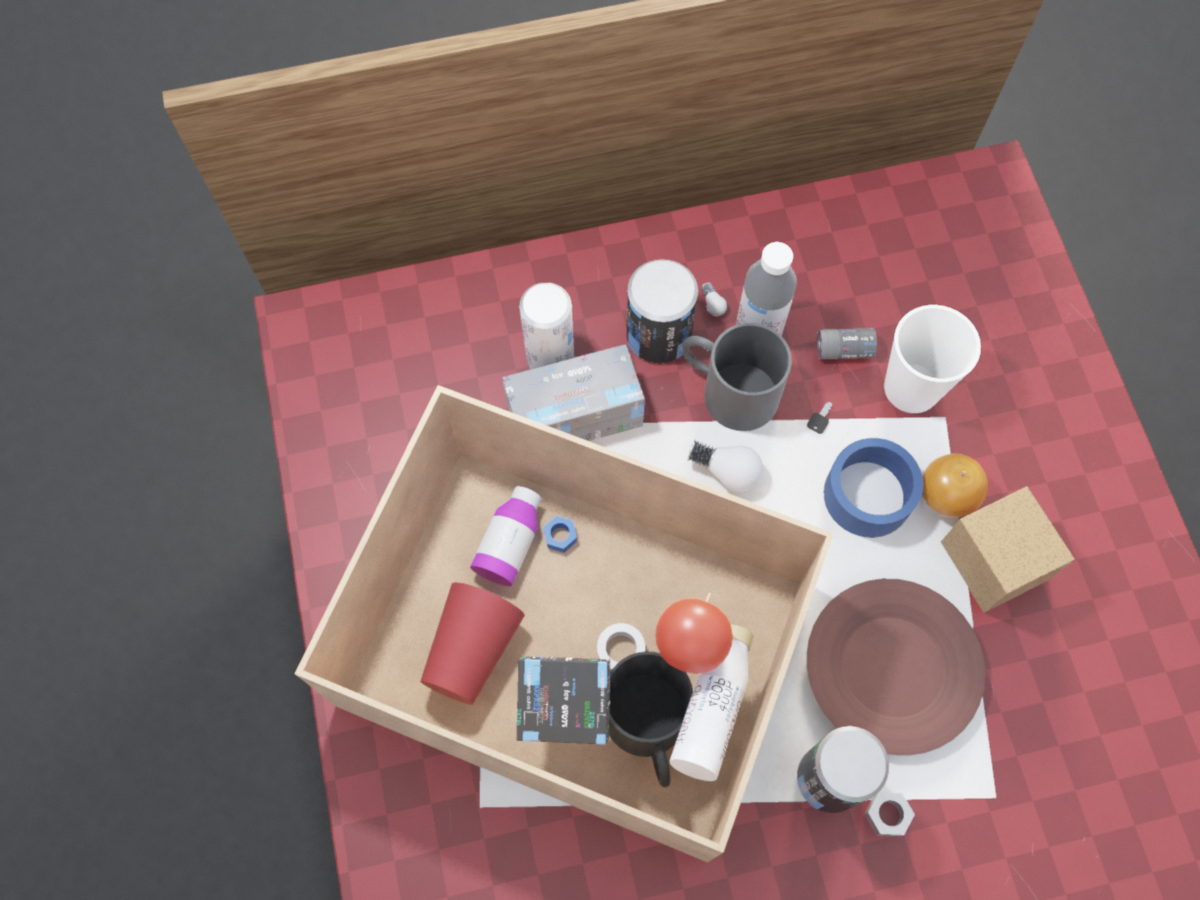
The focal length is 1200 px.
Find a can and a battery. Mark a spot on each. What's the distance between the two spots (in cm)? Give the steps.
Can: pixel (660, 310), depth ≈ 125.6 cm
Battery: pixel (846, 343), depth ≈ 132.8 cm
Gap across the image ≈ 21.1 cm
Depth gap = 132.8 − 125.6 = 7.2 cm
Distance = √(gap across the image² + depth gap²) = √(21.1² + 7.2²) = 22.3 cm
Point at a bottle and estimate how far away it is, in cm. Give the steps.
Position in the image: (769, 289)
Edges: (745, 280), (793, 292)
Span in the image = √((793 − 745)² + (292 − 280)²) = 49 px
Physical span ≈ 5.2 cm
Depth = focal length × physical span ÷ span in the image = 1200 × 5.2 ÷ 49 = 127.3 cm
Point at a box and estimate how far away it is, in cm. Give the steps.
Position in the image: (563, 700)
Edges: (517, 698), (609, 701)
Span in the image = √((609 − 517)² + (701 − 698)²) = 92 px
Physical span ≈ 8.4 cm
Depth = focal length × physical span ÷ span in the image = 1200 × 8.4 ÷ 92 = 109.6 cm
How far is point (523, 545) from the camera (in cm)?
123.7
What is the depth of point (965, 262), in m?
1.401
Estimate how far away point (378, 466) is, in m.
1.312
